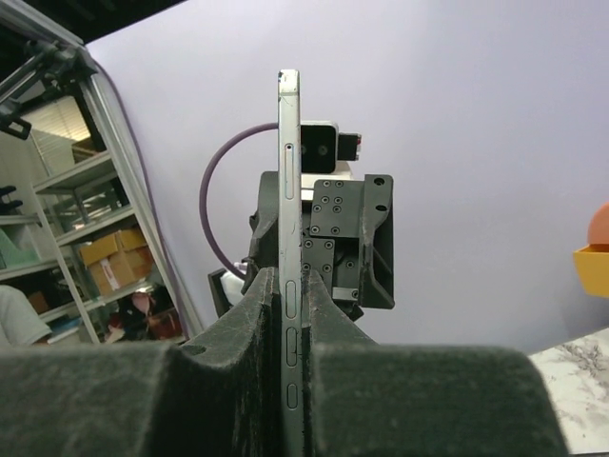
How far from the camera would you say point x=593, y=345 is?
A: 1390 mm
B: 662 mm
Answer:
B
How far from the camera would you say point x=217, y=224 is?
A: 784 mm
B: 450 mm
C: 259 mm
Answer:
A
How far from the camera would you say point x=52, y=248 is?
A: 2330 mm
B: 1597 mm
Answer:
A
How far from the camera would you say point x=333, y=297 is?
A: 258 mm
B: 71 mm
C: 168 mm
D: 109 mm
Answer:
A
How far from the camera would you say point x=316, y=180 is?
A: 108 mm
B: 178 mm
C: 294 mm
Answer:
C
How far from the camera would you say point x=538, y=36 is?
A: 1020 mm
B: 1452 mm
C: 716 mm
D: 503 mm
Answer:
C
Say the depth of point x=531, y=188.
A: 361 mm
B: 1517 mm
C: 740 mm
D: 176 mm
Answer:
C
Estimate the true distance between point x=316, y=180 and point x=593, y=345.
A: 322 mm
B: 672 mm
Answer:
B
